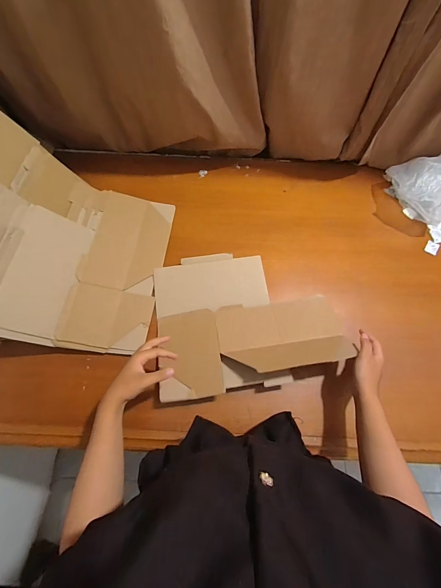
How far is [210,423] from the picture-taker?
21.87 inches

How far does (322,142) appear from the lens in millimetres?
731

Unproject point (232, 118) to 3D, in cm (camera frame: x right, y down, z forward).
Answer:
(2.8, -43.0, 65.8)

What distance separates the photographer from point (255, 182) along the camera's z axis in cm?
78.9

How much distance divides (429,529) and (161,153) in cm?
92.8

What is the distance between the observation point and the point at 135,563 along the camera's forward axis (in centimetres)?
21.5

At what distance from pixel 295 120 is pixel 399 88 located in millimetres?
213

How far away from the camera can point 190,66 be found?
51.9 centimetres

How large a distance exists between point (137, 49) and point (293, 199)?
497 mm

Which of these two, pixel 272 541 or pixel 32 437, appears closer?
pixel 272 541

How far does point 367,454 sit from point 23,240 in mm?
734

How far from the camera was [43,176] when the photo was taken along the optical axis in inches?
24.41

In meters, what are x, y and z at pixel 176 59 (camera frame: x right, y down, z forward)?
(-0.083, -0.439, 0.496)

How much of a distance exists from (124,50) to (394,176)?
27.58 inches

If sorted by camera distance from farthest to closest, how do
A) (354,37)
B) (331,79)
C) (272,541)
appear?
(331,79) → (354,37) → (272,541)

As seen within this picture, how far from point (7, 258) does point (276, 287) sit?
58.1 centimetres

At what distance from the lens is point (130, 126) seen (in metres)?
0.708

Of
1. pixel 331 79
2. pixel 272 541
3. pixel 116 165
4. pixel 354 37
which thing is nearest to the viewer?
pixel 272 541

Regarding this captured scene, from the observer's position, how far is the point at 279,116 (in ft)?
2.136

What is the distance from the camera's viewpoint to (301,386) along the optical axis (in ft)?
1.964

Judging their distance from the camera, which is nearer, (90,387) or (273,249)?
(90,387)

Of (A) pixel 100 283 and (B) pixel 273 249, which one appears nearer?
(A) pixel 100 283

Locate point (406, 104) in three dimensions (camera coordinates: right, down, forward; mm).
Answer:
(430, -441, 627)
